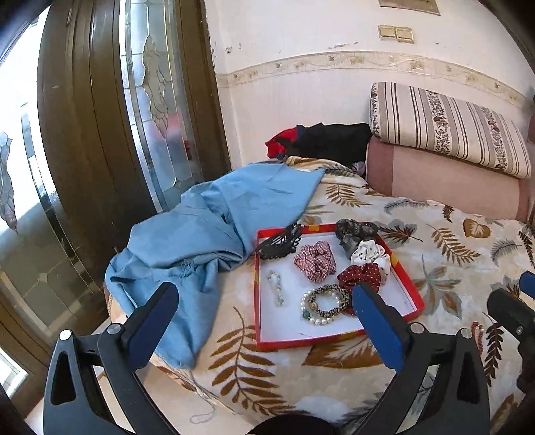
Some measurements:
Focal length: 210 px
> If I poke the left side of the white scrunchie @ (368, 251), as seen in the image, does it move closer to the black hair clip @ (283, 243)? Answer in JSON.
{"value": "no"}
> If the white scrunchie @ (368, 251) tows the black hair clip behind it, which way is the pair heading in the image, right or left? Answer in JSON.
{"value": "right"}
